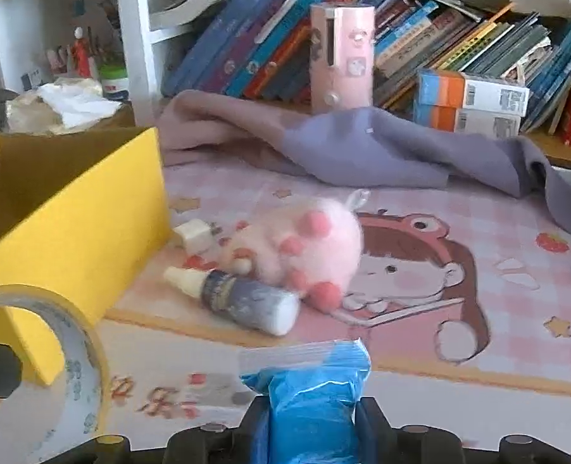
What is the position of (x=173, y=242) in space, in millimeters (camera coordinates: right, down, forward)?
(-111, 9, 462)

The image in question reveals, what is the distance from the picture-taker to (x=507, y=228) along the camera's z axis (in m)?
0.47

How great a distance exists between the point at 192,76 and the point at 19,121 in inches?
11.43

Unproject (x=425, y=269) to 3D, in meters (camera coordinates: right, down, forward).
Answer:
(0.125, 0.032, 0.410)

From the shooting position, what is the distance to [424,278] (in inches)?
15.68

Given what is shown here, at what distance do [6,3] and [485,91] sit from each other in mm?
919

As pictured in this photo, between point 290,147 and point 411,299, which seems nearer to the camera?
point 411,299

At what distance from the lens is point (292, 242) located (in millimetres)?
351

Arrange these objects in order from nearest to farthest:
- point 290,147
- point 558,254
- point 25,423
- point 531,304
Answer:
point 25,423
point 531,304
point 558,254
point 290,147

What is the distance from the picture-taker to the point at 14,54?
0.85m

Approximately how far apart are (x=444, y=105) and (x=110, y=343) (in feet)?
1.57

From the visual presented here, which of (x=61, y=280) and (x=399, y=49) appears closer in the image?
(x=61, y=280)

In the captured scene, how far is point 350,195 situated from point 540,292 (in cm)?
23.4

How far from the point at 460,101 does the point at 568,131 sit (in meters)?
0.18

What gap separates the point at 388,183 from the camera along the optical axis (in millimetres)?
535

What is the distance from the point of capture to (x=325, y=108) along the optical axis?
0.61 meters

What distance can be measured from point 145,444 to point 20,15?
38.04 inches

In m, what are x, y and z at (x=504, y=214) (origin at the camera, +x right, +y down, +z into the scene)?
(0.243, -0.025, 0.488)

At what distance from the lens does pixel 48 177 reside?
47.3cm

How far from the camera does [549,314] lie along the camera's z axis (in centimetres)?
35.0

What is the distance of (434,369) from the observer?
0.31 meters

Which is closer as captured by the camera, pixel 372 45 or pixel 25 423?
pixel 25 423

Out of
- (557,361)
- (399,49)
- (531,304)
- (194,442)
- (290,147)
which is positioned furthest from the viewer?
(399,49)
